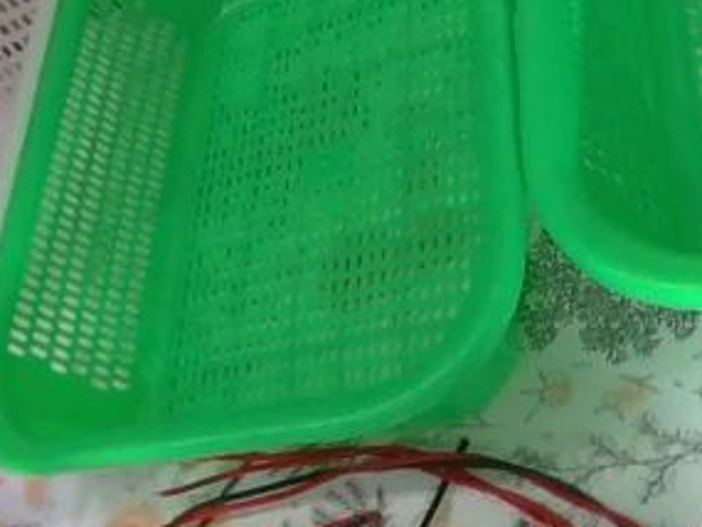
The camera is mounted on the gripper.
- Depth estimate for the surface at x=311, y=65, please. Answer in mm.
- Somewhere near 552 mm.
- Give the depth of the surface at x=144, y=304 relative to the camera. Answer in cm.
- About 51.1 cm.
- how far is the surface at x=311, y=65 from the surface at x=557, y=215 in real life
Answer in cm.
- Just about 27.2 cm.
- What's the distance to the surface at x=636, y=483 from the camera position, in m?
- Close to 0.360 m.
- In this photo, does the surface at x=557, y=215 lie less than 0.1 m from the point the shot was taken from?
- No
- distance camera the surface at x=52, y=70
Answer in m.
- Approximately 0.505 m.
